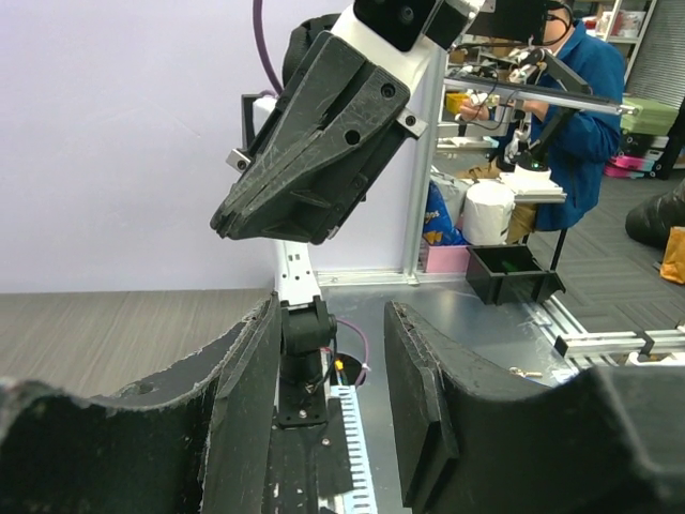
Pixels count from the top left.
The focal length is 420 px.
<question>In this image, which is closer: the spot at pixel (79, 242) or the spot at pixel (661, 302)?</question>
<answer>spot at pixel (79, 242)</answer>
<question>please estimate depth for the spot at pixel (593, 280)
Report lengths in inches. Just the number.</question>
<answer>97.1</answer>
<question>Using depth, how far is the spot at pixel (79, 242) from the spot at pixel (78, 297)? Report lengths in inches. Just the number.</question>
<answer>4.3</answer>
<question>How far apart, point to point, are the spot at pixel (593, 280) and the spot at pixel (249, 250)? Report lengths in inches. Just the number.</question>
<answer>91.0</answer>
<question>Range to the spot at pixel (78, 297)? Report lengths in inches. Just the number.</question>
<answer>32.7</answer>
